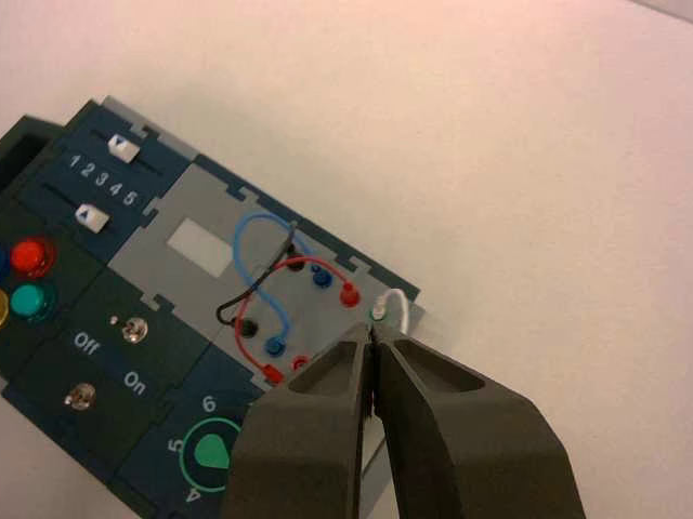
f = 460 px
- Looking at this photo, what's the depth of the spot at 560,112?
A: 10.5 centimetres B: 92.9 centimetres C: 44.9 centimetres D: 21.7 centimetres
- C
- The spot at 103,442 — depth?
A: 94.7 centimetres B: 52.6 centimetres C: 29.2 centimetres
- C
- distance from camera to the spot at 221,159?
A: 24.8 centimetres B: 80.4 centimetres C: 13.8 centimetres D: 44.7 centimetres
- D
- How far is the spot at 617,244 from where the picture was taken?
A: 113.6 centimetres B: 40.8 centimetres C: 24.4 centimetres D: 68.1 centimetres
- B
- Quick check: how far is the spot at 560,112 from the spot at 182,264?
A: 20.9 centimetres B: 37.7 centimetres C: 11.6 centimetres D: 68.0 centimetres
- B
